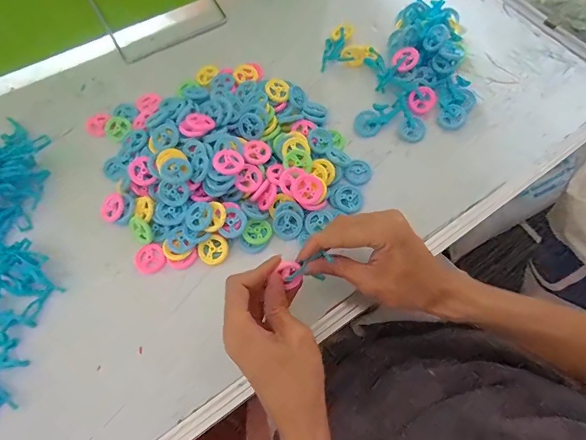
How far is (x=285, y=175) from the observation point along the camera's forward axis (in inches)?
13.98

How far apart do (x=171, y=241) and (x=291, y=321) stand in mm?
154

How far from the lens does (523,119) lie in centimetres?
40.6

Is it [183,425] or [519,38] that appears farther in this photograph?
[519,38]

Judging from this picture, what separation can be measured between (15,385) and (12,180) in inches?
7.71

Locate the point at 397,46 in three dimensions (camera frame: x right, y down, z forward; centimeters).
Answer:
(12.7, -21.0, 43.1)

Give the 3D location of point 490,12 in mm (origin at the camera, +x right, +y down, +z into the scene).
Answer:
(268, -282, 480)

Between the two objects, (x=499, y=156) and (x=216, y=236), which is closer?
(x=216, y=236)

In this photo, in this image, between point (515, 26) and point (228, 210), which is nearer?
point (228, 210)

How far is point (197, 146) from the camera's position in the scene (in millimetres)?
360

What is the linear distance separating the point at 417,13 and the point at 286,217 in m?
0.306

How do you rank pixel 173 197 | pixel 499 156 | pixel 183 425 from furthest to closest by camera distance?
1. pixel 499 156
2. pixel 173 197
3. pixel 183 425

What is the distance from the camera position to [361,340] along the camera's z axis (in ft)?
1.182

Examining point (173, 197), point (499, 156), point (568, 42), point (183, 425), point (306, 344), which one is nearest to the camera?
point (306, 344)

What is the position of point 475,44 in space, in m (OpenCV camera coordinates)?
(0.233, -0.224, 0.452)

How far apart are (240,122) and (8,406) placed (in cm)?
33.8

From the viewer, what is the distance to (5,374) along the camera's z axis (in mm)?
314

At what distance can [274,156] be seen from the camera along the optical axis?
1.254ft

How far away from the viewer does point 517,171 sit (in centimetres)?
38.6

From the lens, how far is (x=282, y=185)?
1.166 ft

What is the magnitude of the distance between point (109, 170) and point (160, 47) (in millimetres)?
199

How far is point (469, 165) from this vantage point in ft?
1.306

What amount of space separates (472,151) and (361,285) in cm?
22.2
